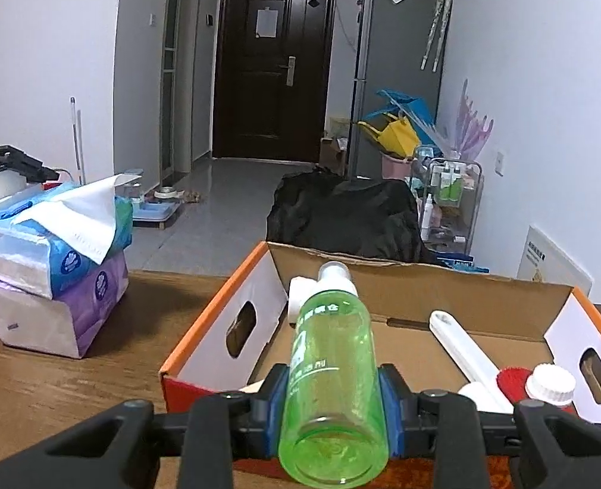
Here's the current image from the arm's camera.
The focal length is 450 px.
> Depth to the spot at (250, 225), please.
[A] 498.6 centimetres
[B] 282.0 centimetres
B
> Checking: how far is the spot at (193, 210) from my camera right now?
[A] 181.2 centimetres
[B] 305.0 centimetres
B
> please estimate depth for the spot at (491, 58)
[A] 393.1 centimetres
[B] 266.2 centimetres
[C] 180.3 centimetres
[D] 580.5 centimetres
C
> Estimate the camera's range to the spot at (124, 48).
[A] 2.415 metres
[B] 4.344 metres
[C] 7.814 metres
A
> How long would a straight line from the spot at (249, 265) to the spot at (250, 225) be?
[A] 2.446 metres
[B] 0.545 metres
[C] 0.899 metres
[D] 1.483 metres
A
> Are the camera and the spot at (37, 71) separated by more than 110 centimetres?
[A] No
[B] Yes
B
